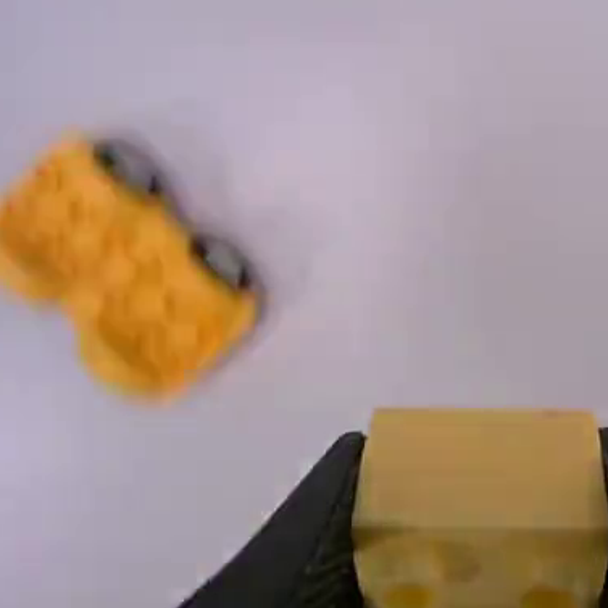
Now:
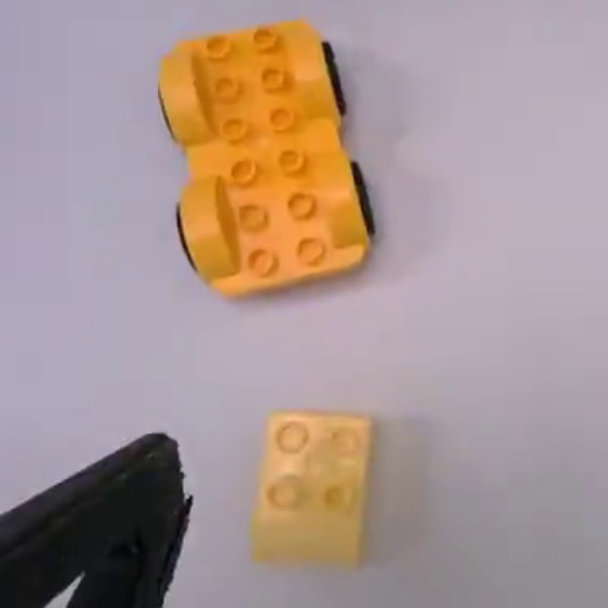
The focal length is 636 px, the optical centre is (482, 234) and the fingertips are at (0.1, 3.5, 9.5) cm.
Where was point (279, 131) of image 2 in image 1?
[117, 249]
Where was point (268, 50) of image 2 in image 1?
[57, 187]
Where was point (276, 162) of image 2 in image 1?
[133, 276]
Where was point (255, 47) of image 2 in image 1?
[46, 191]
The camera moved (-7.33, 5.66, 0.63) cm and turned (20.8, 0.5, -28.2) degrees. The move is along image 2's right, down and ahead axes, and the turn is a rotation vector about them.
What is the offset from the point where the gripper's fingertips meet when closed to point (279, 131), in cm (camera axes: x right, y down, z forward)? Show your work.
Match in image 1: (117, 249)
Lens distortion: small
With the camera's turn undone = (117, 249) rotated by (-20.8, -0.5, 28.2) degrees = (82, 294)
Shift in x = 82 − 279 = -197 px
Pixels from centre = 82 − 482 = -400 px
Depth = (focal length × move right − pixels from centre × move ahead) / shift = (636 × (-7.33) − (-400) × 0.63) / (-197) = (-4661.88 − (-252)) / (-197) = -4409.88 / (-197) = 22.4 cm
Right of the camera = (x − centre x) × depth / focal length = (279 − 482) × 22.4 / 636 = -7.1 cm
Down from the camera = (y − centre y) × depth / focal length = (131 − 234) × 22.4 / 636 = -3.6 cm
Offset = (right, down, depth) − fingertips = (-7.1, -3.6, 22.4) − (0.1, 3.5, 9.5) = (-7.2, -7.1, 12.9) cm
Between the fingers? no
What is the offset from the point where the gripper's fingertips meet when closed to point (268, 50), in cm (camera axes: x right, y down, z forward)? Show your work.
Match in image 1: (57, 187)
Lens distortion: small
With the camera's turn undone = (57, 187) rotated by (-20.8, -0.5, 28.2) degrees = (74, 214)
Shift in x = 74 − 268 = -194 px
Pixels from centre = 74 − 482 = -408 px
Depth = (focal length × move right − pixels from centre × move ahead) / shift = (636 × (-7.33) − (-408) × 0.63) / (-194) = (-4661.88 − (-257.04)) / (-194) = -4404.84 / (-194) = 22.7 cm
Right of the camera = (x − centre x) × depth / focal length = (268 − 482) × 22.7 / 636 = -7.6 cm
Down from the camera = (y − centre y) × depth / focal length = (50 − 234) × 22.7 / 636 = -6.6 cm
Offset = (right, down, depth) − fingertips = (-7.6, -6.6, 22.7) − (0.1, 3.5, 9.5) = (-7.7, -10.1, 13.2) cm
Between the fingers? no
